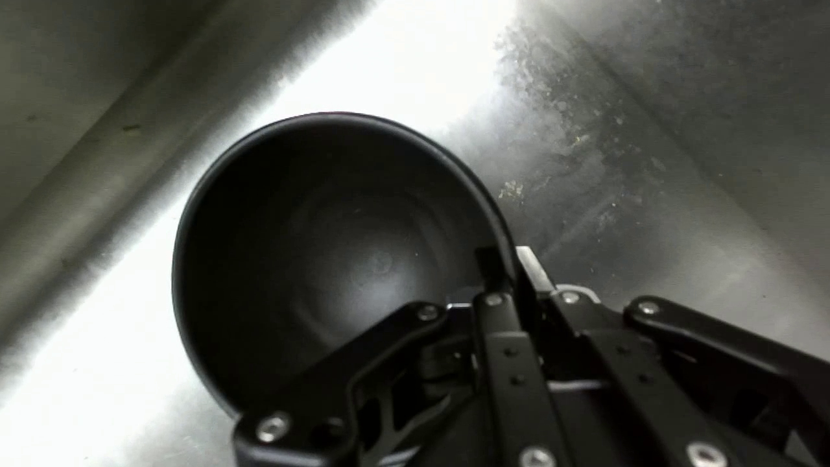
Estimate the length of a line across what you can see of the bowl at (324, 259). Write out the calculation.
Real span ≈ 11.6 cm
Edge pixels: (174, 310), (465, 165)
Apparent span = sqrt((465 - 174)^2 + (310 - 165)^2) = 325 px
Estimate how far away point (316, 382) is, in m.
0.097
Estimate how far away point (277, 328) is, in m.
0.197
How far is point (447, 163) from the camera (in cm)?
15.8
